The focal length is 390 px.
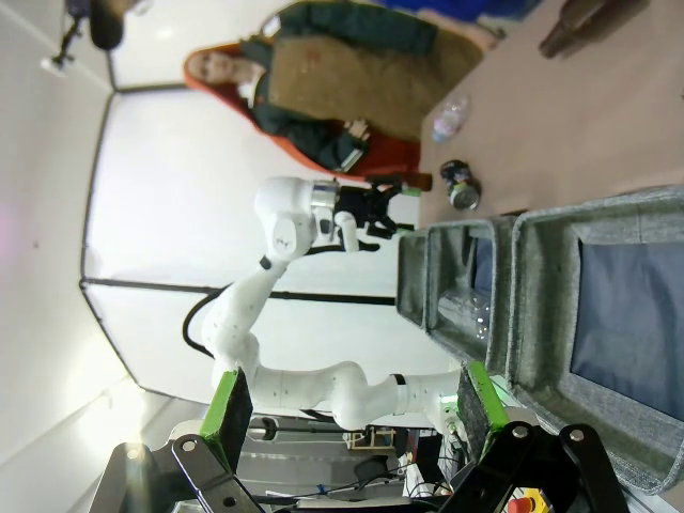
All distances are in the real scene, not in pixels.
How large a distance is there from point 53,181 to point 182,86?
36.83 inches

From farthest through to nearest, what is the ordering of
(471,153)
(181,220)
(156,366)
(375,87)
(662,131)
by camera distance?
(156,366) → (181,220) → (375,87) → (471,153) → (662,131)

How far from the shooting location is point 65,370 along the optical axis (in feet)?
5.49

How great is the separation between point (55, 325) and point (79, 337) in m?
0.22

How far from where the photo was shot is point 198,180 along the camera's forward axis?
1504 mm

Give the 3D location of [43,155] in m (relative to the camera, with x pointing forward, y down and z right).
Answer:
(1.542, -0.564, -1.558)

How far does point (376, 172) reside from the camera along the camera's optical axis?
1.45 metres

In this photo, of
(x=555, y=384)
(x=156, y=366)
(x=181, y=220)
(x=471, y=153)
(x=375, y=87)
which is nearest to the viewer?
(x=555, y=384)

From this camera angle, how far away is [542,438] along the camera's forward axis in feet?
0.34

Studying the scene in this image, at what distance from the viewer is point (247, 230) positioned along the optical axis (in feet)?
5.05

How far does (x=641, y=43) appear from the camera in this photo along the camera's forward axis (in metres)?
0.27

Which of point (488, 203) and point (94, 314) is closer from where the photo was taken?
point (488, 203)

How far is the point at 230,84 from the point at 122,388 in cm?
198.8

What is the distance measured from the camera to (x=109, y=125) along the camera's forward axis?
1.48 m

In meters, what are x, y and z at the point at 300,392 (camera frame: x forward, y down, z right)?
(0.944, 0.325, -0.106)

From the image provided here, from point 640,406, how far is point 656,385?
30 millimetres

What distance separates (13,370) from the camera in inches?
50.79

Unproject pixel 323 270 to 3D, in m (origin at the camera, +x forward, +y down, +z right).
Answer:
(1.565, 0.028, -0.078)

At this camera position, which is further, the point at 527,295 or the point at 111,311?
the point at 111,311

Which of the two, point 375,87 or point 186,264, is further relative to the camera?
point 186,264

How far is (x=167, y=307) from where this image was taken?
157.4 cm

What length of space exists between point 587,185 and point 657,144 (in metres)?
0.13

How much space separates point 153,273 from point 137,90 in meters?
0.83
